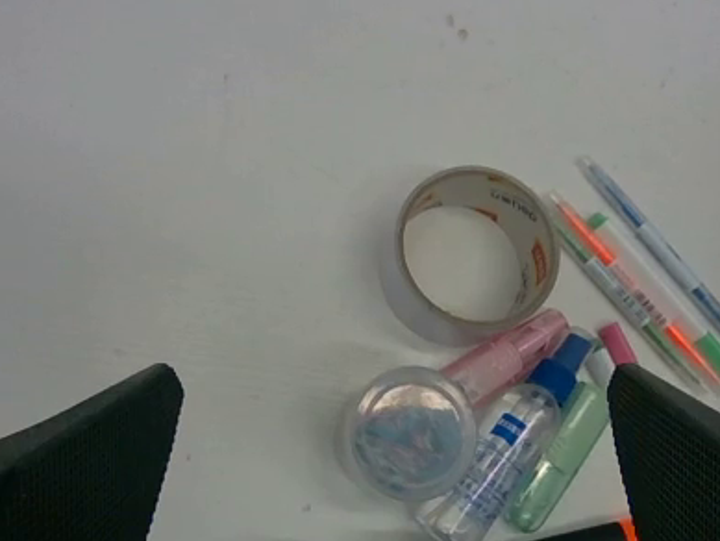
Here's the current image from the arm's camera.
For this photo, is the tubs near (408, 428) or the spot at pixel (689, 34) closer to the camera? The tubs near (408, 428).
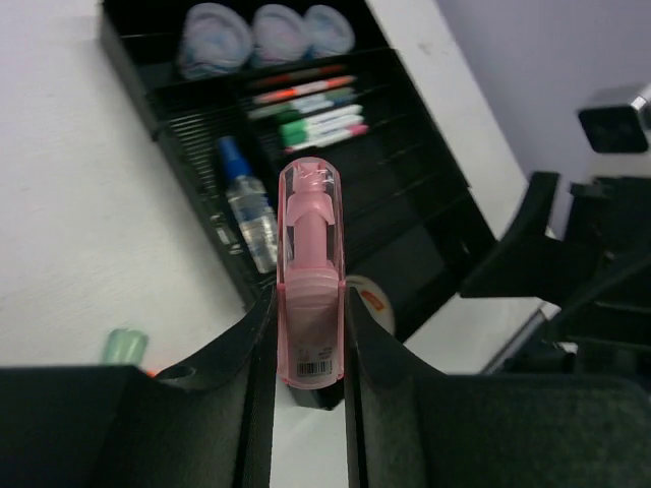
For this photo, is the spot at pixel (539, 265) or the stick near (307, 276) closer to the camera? The stick near (307, 276).
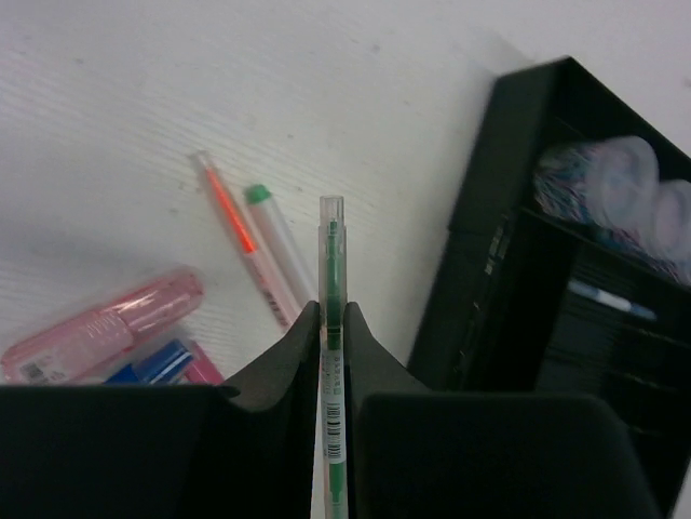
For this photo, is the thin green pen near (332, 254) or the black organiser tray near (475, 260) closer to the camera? The thin green pen.
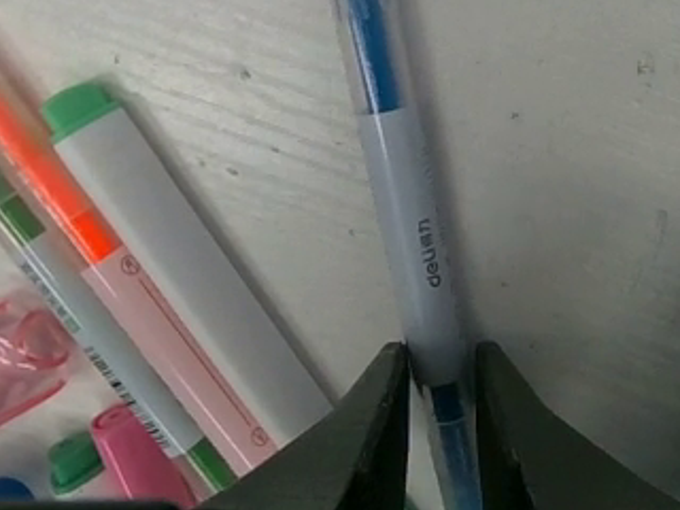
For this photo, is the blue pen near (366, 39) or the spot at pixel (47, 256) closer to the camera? The blue pen near (366, 39).
